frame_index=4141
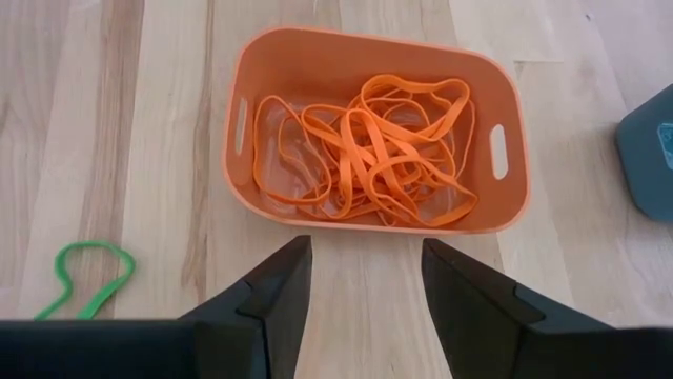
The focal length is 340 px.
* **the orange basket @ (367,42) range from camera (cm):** 19
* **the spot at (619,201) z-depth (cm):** 25
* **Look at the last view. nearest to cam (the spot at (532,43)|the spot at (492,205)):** spot at (492,205)
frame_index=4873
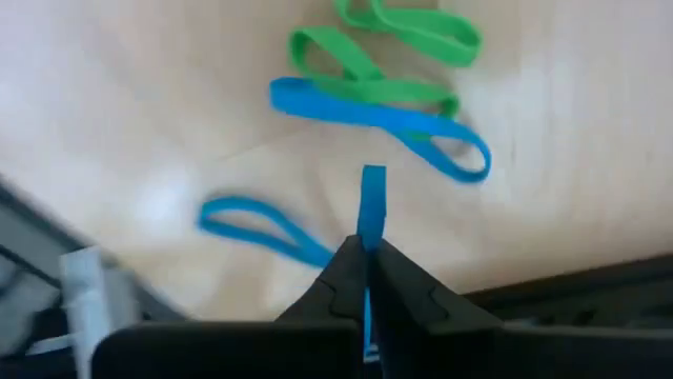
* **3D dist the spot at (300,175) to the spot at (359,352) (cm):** 10
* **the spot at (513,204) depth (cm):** 14
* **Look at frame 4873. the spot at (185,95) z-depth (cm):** 11
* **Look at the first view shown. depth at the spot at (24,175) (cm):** 19
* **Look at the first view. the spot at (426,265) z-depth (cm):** 10
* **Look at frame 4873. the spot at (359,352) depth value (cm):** 4
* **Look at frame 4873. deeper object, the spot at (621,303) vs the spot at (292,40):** spot at (621,303)
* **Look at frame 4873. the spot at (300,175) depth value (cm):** 13
